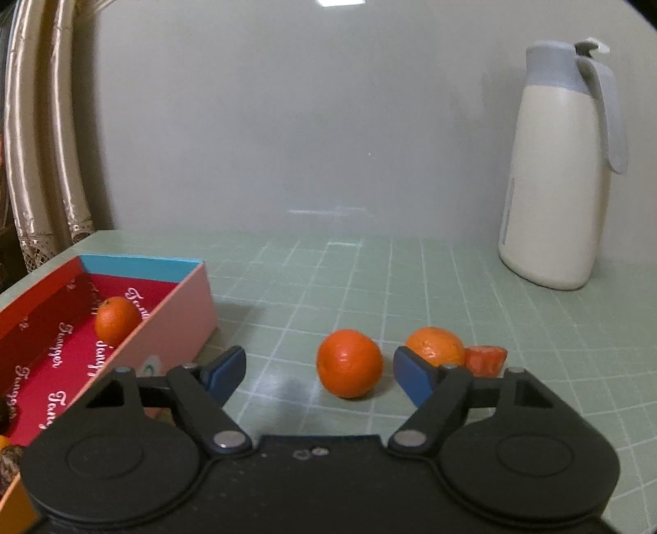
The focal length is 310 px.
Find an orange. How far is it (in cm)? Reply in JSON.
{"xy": [350, 360], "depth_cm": 15.8}
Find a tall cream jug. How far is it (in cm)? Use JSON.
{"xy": [559, 232], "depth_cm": 23.2}
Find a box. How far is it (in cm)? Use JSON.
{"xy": [67, 353], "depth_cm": 19.2}
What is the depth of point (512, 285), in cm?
27.4
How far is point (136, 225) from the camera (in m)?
0.548
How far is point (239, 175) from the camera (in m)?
0.442
